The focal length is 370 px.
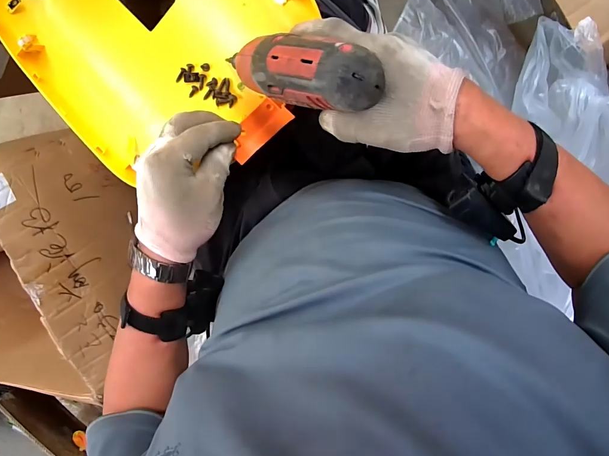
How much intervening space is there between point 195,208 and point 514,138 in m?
0.248

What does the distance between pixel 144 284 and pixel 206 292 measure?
7.2cm

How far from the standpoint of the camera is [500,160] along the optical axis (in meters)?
0.234

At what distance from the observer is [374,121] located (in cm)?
24.8

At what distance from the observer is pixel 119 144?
32.6 centimetres

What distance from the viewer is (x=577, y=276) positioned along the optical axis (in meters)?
0.244

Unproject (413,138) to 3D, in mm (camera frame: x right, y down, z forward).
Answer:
(79, -61, 247)

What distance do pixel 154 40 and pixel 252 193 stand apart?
0.682 ft

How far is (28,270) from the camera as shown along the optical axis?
18.90 inches

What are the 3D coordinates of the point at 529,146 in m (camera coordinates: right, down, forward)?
(0.167, -0.052, 0.227)

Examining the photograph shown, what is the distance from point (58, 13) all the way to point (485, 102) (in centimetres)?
47.3

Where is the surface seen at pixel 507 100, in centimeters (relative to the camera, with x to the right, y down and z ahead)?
(36.2, -20.6, 54.1)

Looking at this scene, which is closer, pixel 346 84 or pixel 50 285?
pixel 346 84

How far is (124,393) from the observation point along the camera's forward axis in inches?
12.36

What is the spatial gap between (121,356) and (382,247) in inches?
10.45

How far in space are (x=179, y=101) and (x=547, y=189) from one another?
35.4 cm

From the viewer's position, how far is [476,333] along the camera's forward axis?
16.7 centimetres

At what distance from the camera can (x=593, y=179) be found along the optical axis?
0.230 m

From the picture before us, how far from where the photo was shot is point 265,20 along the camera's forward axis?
0.997ft
